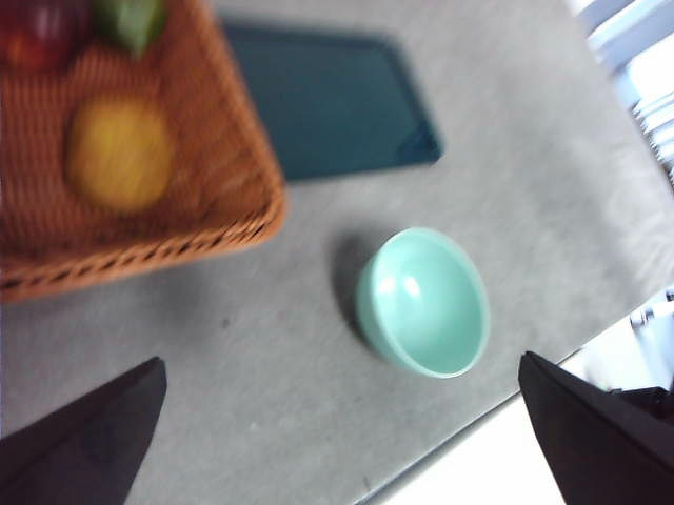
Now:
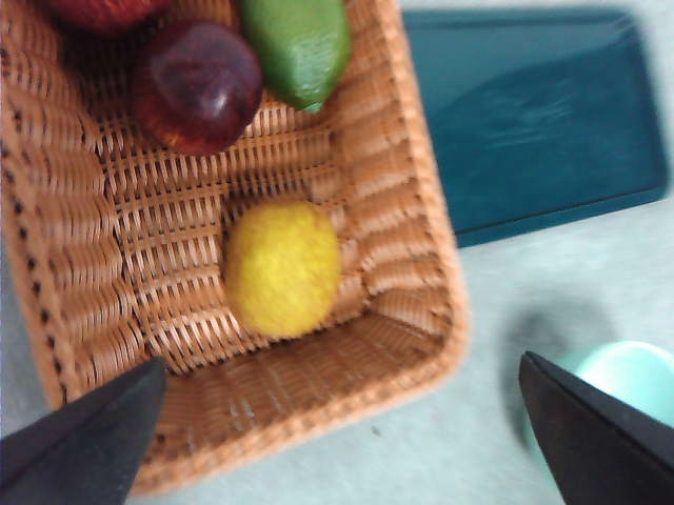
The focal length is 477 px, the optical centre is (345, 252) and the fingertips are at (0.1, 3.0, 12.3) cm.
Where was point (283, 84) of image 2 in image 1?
[112, 29]
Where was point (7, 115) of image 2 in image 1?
out of view
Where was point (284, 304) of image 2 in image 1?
[121, 169]
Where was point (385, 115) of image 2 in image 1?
[199, 60]
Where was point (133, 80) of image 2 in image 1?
out of view
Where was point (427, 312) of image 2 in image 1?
[251, 198]
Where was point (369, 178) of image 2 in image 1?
[194, 111]
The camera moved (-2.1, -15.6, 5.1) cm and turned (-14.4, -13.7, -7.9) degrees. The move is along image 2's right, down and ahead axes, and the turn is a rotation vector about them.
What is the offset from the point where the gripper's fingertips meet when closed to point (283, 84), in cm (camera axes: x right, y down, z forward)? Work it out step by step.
Match in image 1: (112, 29)
Lens distortion: small
Corrected for the turn = (112, 29) rotated by (14.4, 13.7, 7.9) degrees = (257, -139)
Disparity in y = -139 − 84 = -223 px
Pixels from centre = -139 − 252 = -391 px
Depth = (focal length × move down − pixels from centre × move ahead) ÷ disparity = (477 × (-15.6) − (-391) × 5.1) ÷ (-223) = (-7441.2 − (-1994.1)) ÷ (-223) = -5447.1 ÷ (-223) = 24.4 cm
Right of the camera = (x − centre x) × depth ÷ focal length = (283 − 345) × 24.4 ÷ 477 = -3.2 cm
Down from the camera = (y − centre y) × depth ÷ focal length = (84 − 252) × 24.4 ÷ 477 = -8.6 cm
From the fingertips = (right, down, depth) − fingertips = (-3.2, -8.6, 24.4) − (0.1, 3.0, 12.3) = (-3.3, -11.6, 12.1) cm
Between the fingers? no
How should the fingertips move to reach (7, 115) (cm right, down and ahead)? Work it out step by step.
Match in image 1: out of view, so can't triangulate
Depth by eye ≈ 19.1 cm
Right of the camera = (x − centre x) × depth ÷ focal length = (7 − 345) × 19.1 ÷ 477 = -13.5 cm
Down from the camera = (y − centre y) × depth ÷ focal length = (115 − 252) × 19.1 ÷ 477 = -5.5 cm
From the fingertips = (right, down, depth) − fingertips = (-13.5, -5.5, 19.1) − (0.1, 3.0, 12.3) = (-13.6, -8.5, 6.8) cm
Between the fingers? no
